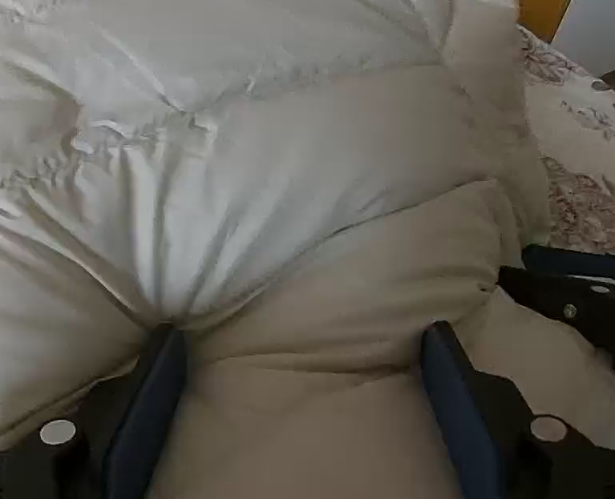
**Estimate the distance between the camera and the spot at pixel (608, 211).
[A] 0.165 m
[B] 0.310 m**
B

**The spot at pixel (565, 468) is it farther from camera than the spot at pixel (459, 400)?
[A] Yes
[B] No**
B

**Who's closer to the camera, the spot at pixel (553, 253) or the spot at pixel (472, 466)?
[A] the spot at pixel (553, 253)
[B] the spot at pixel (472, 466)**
B

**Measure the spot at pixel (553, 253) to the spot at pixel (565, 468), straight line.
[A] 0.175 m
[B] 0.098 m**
A

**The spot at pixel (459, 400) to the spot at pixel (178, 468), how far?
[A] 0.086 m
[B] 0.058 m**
B

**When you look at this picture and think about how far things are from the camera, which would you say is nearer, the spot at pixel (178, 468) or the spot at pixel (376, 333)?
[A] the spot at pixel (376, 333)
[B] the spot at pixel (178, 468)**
B

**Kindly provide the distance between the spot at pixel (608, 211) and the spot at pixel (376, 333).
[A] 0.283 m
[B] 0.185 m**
A

